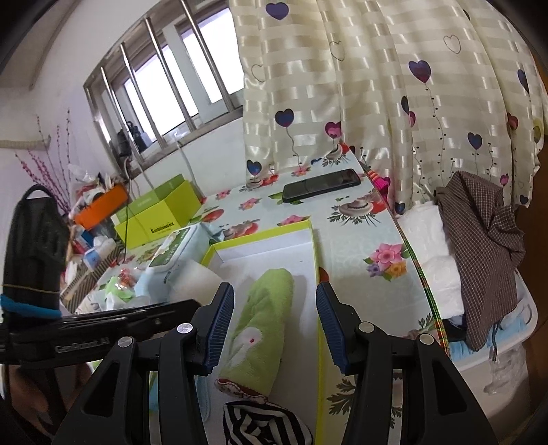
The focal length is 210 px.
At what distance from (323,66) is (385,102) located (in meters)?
0.17

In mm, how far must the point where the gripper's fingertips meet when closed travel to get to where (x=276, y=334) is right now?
37

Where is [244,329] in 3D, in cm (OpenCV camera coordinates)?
(-2.2, 7.3, 14.7)

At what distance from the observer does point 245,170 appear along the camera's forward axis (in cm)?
58.6

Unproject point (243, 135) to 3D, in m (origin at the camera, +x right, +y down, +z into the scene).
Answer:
(-0.084, -0.268, 0.533)

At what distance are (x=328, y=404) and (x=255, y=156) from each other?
54.6cm

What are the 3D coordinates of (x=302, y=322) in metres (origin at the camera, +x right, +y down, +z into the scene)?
(0.028, 0.085, 0.188)

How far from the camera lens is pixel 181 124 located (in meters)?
0.69

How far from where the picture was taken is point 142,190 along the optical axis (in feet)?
2.33

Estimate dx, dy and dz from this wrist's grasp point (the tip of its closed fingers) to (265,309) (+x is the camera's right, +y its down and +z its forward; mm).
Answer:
(-7, 22, 24)

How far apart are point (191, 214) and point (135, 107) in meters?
0.64

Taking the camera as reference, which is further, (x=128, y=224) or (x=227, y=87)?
(x=128, y=224)

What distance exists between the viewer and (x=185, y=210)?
557mm

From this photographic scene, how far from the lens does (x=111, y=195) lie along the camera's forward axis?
0.64 m

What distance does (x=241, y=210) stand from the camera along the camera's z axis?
480mm

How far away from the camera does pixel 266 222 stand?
1.266ft

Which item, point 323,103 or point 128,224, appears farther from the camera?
point 128,224

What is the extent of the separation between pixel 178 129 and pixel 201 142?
13.9 cm

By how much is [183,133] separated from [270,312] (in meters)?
0.64

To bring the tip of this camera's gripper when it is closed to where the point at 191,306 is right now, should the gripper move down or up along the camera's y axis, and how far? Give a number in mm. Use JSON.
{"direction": "down", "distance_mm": 19}

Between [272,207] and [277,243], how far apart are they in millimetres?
153

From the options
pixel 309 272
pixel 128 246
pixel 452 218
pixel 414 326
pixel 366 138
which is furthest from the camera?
pixel 128 246

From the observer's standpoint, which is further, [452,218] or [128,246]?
[128,246]

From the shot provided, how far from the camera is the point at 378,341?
0.06 m

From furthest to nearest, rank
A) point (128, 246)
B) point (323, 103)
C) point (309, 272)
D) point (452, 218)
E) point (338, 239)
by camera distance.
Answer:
point (128, 246)
point (323, 103)
point (452, 218)
point (338, 239)
point (309, 272)

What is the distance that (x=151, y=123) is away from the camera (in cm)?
55.6

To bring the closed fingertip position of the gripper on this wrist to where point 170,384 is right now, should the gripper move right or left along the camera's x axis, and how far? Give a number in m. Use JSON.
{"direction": "left", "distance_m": 0.032}
